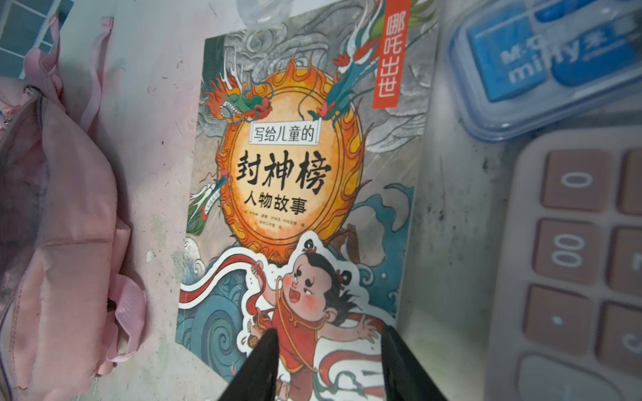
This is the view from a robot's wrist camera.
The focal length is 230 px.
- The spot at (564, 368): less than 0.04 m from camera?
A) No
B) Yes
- A
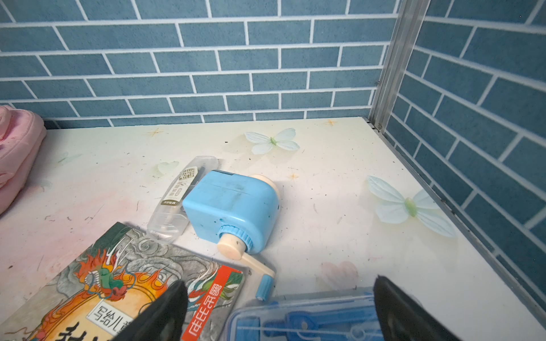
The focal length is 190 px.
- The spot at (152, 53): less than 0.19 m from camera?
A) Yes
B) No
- B
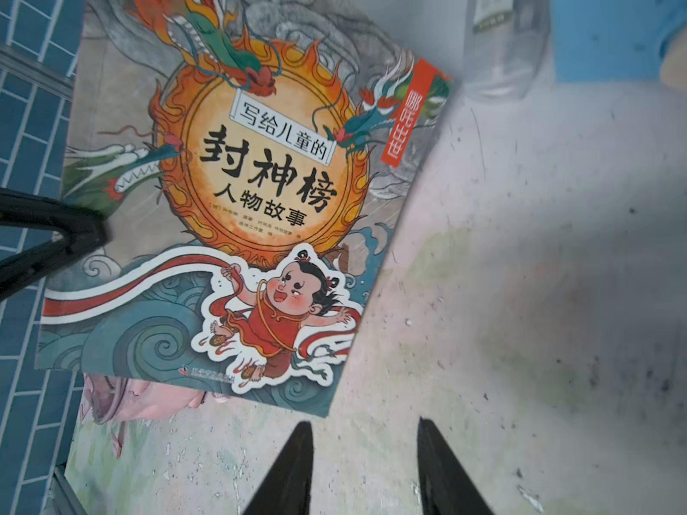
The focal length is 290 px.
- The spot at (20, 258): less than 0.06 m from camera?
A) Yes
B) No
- B
